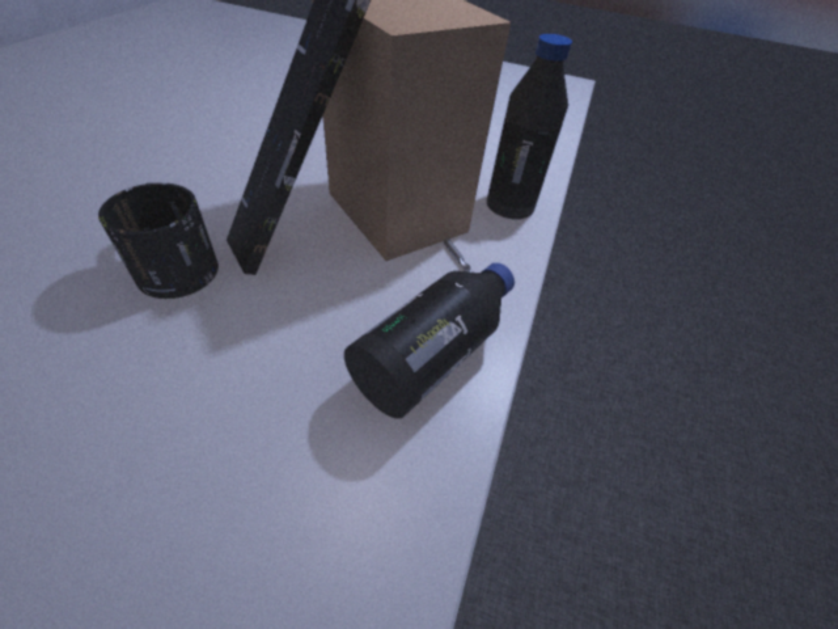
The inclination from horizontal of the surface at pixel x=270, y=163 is 59°.
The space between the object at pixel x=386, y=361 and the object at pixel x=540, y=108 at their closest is 133 mm.
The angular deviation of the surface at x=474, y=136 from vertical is 0°.
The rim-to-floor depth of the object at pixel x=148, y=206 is 69 mm.
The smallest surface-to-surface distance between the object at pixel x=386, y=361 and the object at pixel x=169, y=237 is 168 mm.
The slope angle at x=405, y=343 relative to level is 13°.
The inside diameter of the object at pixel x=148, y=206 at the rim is 65 mm.
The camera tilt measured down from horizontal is 48°.
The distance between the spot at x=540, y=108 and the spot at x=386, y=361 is 295 mm.
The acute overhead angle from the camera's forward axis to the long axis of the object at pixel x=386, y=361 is 37°.
